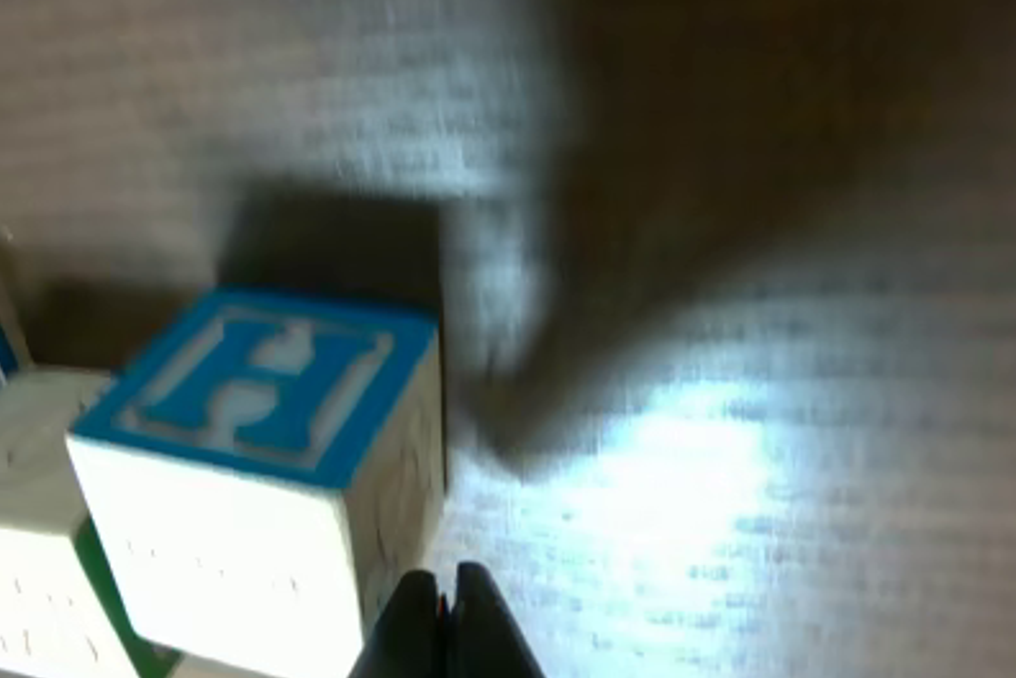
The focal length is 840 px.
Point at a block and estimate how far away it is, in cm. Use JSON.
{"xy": [260, 445], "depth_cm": 7.9}
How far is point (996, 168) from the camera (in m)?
0.07
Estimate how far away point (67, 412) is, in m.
0.11
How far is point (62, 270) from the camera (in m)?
0.11
